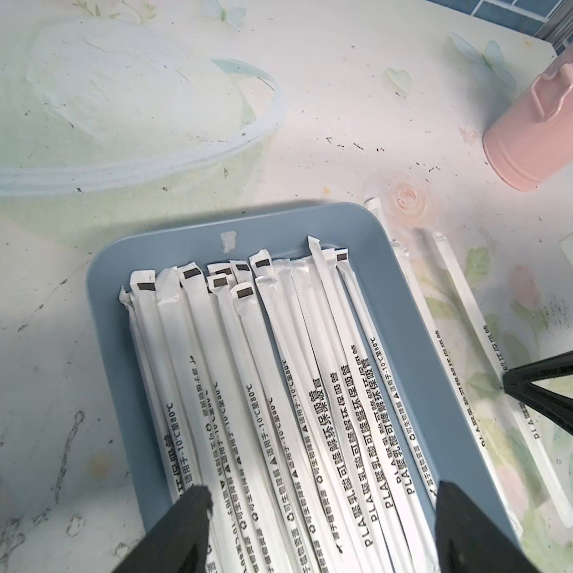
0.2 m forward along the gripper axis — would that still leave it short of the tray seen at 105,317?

no

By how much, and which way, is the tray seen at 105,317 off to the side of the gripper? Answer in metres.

0.113 m to the left

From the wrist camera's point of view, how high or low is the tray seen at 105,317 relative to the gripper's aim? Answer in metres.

0.007 m up

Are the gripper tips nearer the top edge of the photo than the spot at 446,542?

yes

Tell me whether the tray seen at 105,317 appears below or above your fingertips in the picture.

above

